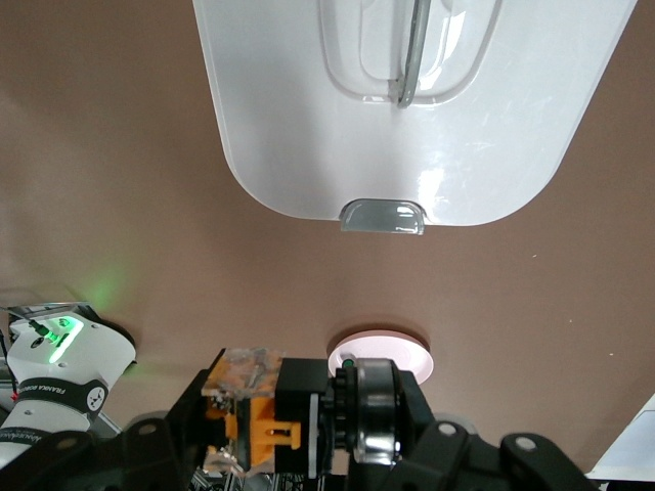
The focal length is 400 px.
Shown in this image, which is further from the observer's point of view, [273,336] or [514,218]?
[273,336]

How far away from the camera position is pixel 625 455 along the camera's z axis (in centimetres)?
92.5

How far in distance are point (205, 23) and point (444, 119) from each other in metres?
0.154

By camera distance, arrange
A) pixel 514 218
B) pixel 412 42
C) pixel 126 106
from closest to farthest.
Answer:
pixel 412 42 → pixel 126 106 → pixel 514 218

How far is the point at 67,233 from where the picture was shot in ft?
1.811

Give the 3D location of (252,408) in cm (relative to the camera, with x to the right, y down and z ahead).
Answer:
(-2.5, 5.1, 12.6)

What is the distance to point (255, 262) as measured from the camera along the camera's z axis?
564 millimetres

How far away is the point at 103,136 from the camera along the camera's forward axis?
0.444 meters

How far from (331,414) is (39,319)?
2.484 feet

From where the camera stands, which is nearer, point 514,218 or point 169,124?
point 169,124

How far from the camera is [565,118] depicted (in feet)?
0.812

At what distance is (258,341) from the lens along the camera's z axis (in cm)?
69.7

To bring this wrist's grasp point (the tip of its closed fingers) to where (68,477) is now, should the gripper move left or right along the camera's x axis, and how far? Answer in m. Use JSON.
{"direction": "left", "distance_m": 0.054}

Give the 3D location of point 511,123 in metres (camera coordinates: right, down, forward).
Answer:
(0.115, -0.081, 0.252)

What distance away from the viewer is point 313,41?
0.742ft

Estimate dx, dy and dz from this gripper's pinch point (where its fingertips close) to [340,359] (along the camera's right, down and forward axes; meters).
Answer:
(0.027, 0.133, 0.541)

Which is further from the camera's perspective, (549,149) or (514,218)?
(514,218)

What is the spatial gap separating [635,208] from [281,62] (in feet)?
1.492

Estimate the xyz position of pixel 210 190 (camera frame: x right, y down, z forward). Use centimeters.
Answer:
(-14.8, -7.3, 48.6)

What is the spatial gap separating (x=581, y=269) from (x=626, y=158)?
170 mm

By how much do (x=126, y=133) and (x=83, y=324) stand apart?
0.414m

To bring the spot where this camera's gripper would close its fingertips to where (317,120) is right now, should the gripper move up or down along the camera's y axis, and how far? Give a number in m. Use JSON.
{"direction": "up", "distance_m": 0.147}

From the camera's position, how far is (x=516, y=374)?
720 millimetres

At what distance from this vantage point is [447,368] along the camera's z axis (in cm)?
72.1

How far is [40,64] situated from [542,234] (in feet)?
1.953

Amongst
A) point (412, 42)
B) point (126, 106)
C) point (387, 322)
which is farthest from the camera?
point (387, 322)

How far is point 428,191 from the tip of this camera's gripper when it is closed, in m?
0.183
